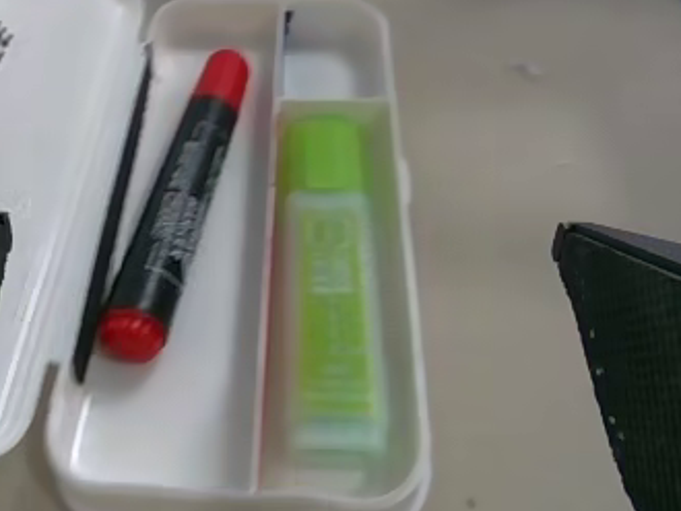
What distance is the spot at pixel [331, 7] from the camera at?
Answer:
~297 mm
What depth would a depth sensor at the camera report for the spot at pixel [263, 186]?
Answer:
~249 mm
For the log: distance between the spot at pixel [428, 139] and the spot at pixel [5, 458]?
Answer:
~161 mm
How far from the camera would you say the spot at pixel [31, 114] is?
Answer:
~218 mm
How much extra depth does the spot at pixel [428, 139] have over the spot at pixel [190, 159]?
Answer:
~37 mm
